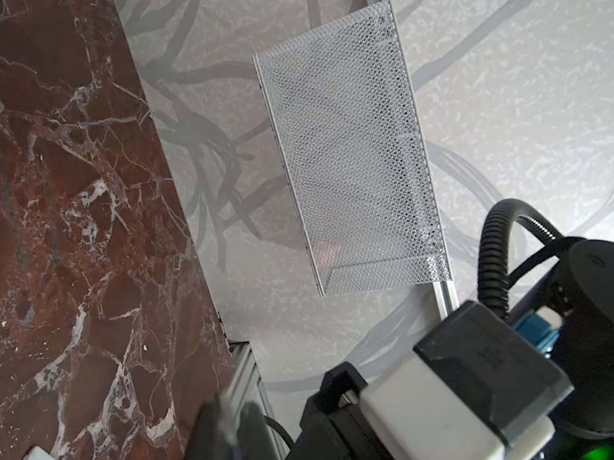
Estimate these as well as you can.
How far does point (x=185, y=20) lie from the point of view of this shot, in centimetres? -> About 61.0 centimetres from the camera.
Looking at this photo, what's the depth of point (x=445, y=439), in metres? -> Approximately 0.114 metres.
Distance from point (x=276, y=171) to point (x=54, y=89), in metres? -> Roughly 0.365 metres.
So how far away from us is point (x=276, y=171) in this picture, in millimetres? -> 677 millimetres.
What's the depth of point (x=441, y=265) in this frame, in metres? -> Maybe 0.643 metres.
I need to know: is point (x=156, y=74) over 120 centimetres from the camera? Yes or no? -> No
